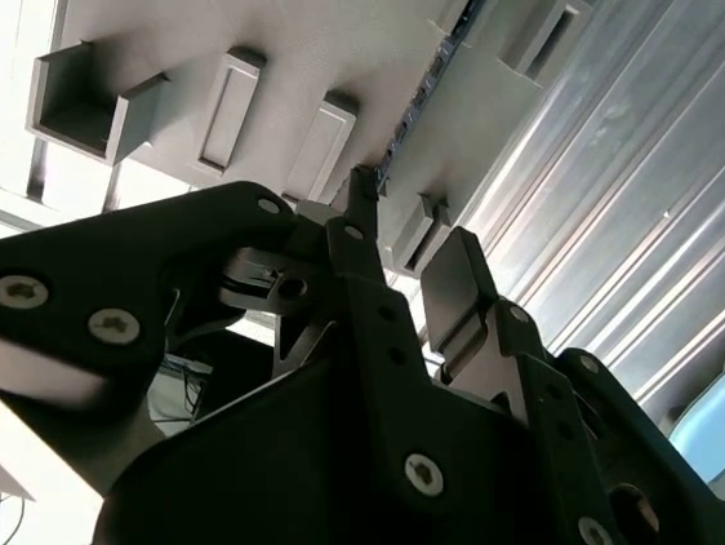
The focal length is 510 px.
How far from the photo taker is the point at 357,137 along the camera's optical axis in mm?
251

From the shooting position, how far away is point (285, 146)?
0.830 feet

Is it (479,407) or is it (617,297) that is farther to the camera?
(617,297)

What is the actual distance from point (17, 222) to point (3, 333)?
0.913 ft

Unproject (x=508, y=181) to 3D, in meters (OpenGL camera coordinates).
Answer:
(0.078, 0.048, -0.268)

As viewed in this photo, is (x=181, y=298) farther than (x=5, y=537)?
No

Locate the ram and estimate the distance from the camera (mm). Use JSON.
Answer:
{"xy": [430, 78], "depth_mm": 229}

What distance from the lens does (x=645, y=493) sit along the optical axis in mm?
96

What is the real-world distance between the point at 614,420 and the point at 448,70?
176mm

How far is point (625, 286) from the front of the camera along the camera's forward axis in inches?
11.89

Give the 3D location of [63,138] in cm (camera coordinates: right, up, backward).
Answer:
(-12.8, 5.7, -21.7)

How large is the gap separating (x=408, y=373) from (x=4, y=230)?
0.30 m

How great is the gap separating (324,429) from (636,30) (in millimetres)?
240

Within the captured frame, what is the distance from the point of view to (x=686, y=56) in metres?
0.23

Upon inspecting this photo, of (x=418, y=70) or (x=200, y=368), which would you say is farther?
(x=200, y=368)

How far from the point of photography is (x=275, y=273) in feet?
0.37

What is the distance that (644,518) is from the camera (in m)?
0.09

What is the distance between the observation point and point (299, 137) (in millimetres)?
250
